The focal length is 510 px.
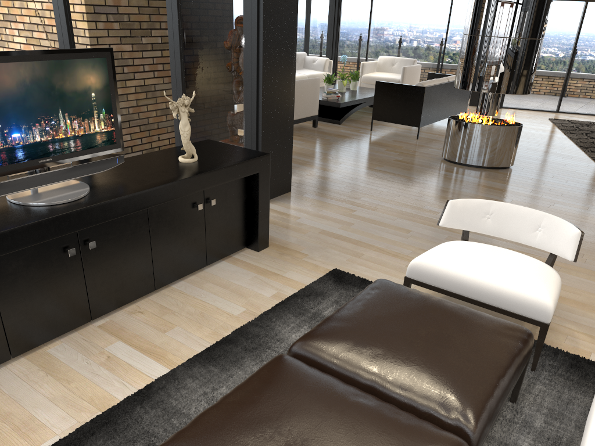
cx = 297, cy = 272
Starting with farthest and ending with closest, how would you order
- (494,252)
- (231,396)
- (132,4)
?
(132,4) → (494,252) → (231,396)

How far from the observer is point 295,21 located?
4.53m

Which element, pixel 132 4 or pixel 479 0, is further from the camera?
pixel 479 0

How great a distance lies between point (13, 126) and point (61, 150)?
0.91 ft

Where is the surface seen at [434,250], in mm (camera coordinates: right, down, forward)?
(818, -132, 3052)

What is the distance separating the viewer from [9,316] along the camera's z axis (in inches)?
99.7

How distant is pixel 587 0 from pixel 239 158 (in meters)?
9.38

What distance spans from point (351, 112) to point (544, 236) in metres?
6.13

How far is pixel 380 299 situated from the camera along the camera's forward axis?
2.42 metres

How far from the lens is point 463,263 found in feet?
9.43

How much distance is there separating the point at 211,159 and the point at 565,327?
2.52m

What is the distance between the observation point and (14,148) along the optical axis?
2519 millimetres

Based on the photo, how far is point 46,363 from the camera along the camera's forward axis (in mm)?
2640

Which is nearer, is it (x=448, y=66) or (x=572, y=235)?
(x=572, y=235)

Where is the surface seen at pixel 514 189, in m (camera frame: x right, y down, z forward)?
(2.41, -0.92, 5.69)

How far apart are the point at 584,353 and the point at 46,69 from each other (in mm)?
3254

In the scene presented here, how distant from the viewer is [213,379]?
8.42 ft

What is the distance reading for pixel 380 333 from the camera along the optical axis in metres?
2.16

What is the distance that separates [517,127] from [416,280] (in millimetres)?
4151

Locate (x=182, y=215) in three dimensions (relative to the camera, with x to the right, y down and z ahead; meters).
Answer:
(-0.74, -0.36, 3.28)

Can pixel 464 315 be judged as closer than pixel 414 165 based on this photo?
Yes

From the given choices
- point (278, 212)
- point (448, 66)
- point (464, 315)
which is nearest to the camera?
point (464, 315)

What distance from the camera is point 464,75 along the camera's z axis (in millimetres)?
6090
